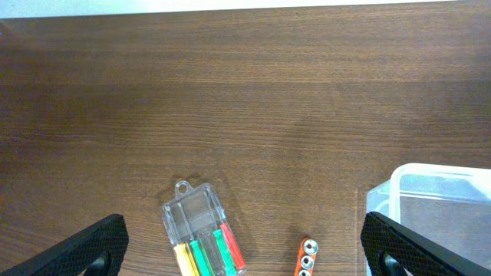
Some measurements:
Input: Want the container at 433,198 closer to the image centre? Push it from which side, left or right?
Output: right
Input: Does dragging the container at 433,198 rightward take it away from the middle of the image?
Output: yes
